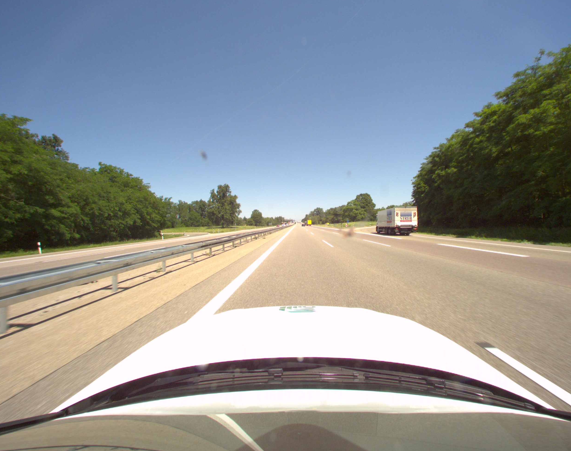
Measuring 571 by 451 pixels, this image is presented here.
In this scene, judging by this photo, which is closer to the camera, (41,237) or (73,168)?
(41,237)

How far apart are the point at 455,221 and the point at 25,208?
169ft

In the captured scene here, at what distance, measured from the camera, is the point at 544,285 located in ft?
16.8

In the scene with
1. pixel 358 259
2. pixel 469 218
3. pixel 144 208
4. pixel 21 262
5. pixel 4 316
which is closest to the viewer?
pixel 4 316

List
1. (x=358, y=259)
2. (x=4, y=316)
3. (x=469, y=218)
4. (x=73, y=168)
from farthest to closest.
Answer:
1. (x=73, y=168)
2. (x=469, y=218)
3. (x=358, y=259)
4. (x=4, y=316)

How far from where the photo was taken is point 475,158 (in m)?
28.1

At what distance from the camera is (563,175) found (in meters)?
16.7

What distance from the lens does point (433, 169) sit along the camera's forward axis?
39160 mm

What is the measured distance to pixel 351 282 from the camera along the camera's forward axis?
19.0ft

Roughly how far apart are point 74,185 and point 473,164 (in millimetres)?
51624

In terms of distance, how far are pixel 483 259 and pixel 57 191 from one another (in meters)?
39.4

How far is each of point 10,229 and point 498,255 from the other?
3913 cm

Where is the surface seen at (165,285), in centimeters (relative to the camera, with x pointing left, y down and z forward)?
(312, 153, 601)

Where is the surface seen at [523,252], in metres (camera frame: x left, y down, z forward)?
(-11.68, 1.32, 10.56)

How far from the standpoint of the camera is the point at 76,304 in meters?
4.80

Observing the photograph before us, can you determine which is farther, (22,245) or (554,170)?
(22,245)

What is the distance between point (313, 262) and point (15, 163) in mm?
32109

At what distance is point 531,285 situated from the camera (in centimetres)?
511

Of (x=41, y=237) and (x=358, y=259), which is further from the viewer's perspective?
(x=41, y=237)

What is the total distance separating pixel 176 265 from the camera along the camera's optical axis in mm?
8947

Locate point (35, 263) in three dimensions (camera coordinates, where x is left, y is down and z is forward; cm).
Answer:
(1383, 209, 1308)

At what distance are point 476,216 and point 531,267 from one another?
87.8ft

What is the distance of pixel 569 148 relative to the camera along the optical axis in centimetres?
1806
